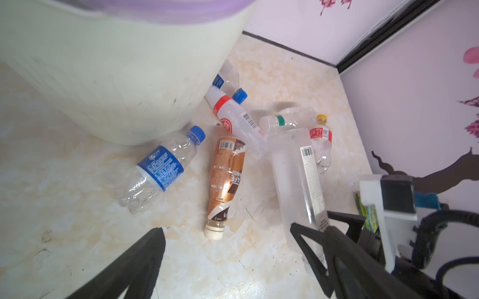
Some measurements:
Of the frosted bottle at (295, 176) and the green-ringed bottle at (290, 119), the camera is closer to the frosted bottle.
Of the brown bottle at (227, 178) and the yellow-capped bottle at (320, 139), the camera is closer to the brown bottle.
Of the red-banded bottle at (233, 116) and the blue-labelled bottle at (160, 168), the camera is closer to the blue-labelled bottle.
The true width of the brown bottle at (227, 178) is 5 centimetres.
